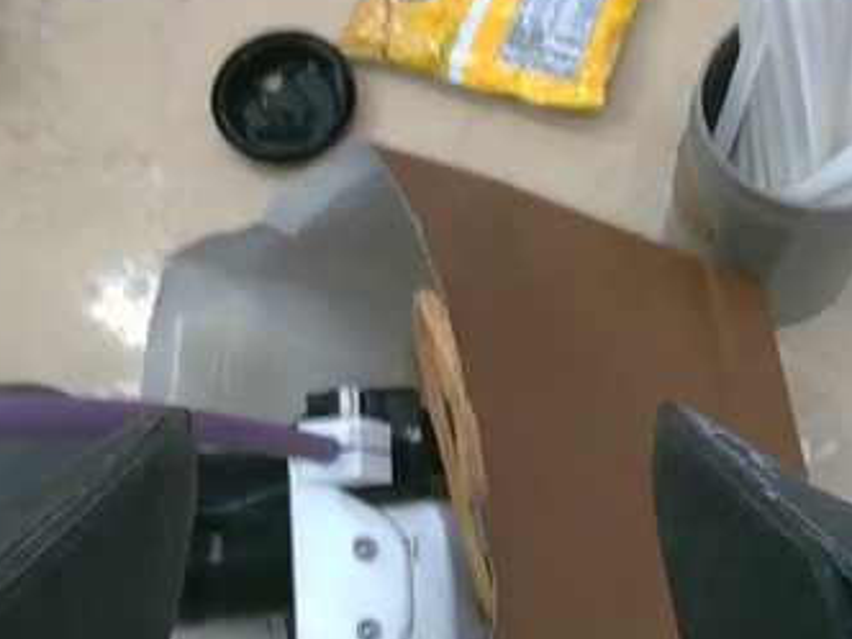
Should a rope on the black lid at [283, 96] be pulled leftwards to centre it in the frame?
No
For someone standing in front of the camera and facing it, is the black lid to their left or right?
Right
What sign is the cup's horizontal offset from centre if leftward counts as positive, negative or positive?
Negative
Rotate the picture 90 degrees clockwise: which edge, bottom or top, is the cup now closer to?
Bottom
